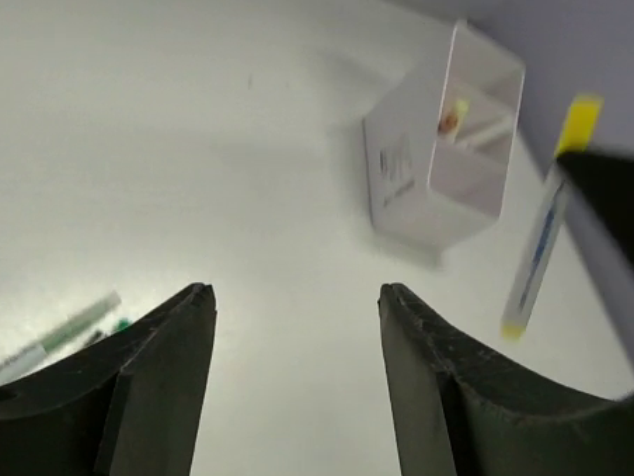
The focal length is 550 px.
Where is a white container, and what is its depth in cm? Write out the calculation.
Position in the image: (432, 216)
Opposite edges: (419, 241), (457, 23)
Apparent size = sqrt((457 - 419)**2 + (241 - 23)**2) = 221 px
Actual size ~ 19.8 cm
Depth = focal length * actual size / apparent size = 550 * 19.8 / 221 = 49.3 cm
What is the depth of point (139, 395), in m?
0.088
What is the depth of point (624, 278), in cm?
72.8
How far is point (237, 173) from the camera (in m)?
0.437
